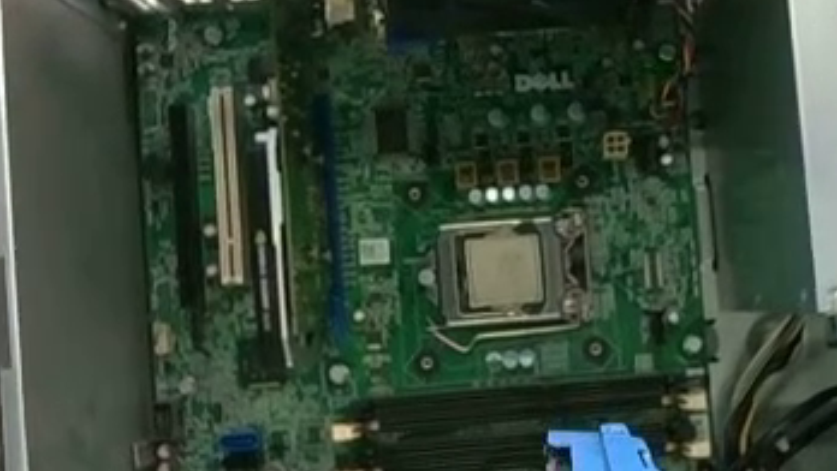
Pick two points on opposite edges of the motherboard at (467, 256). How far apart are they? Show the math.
Physical size ≈ 24.3 cm
Edge pixels: (149, 274), (699, 244)
Apparent size = √((699 - 149)² + (274 - 244)²) = 551 px
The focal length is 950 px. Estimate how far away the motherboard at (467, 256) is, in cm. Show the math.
Distance = focal length × physical size / apparent size = 950 × 24.3 / 551 = 41.9 cm
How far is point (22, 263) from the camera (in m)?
0.315
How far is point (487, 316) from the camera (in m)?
0.417
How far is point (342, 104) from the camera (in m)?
0.422
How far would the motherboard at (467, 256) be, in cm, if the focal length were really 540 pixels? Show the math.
Distance = focal length × physical size / apparent size = 540 × 24.3 / 551 = 23.8 cm
